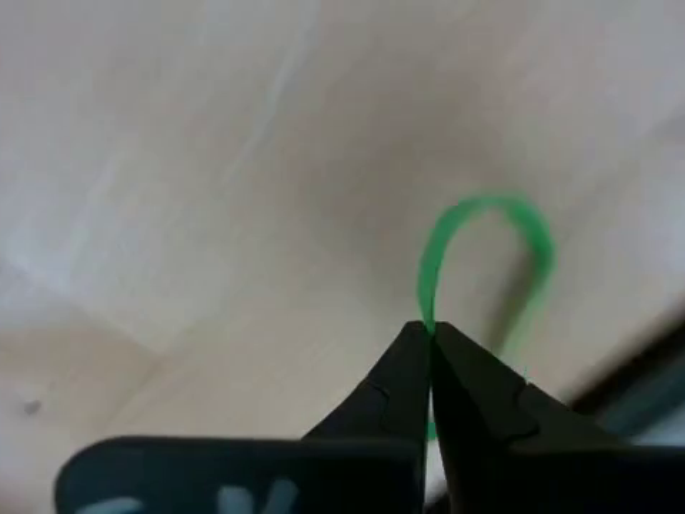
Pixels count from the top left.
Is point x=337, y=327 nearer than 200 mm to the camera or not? Yep
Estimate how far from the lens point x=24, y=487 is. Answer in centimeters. 14.8 cm
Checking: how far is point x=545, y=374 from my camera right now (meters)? 0.125 m
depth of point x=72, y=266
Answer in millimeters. 116 mm
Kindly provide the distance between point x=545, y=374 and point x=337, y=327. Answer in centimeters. 6.0 cm
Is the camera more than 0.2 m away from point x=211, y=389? Nope
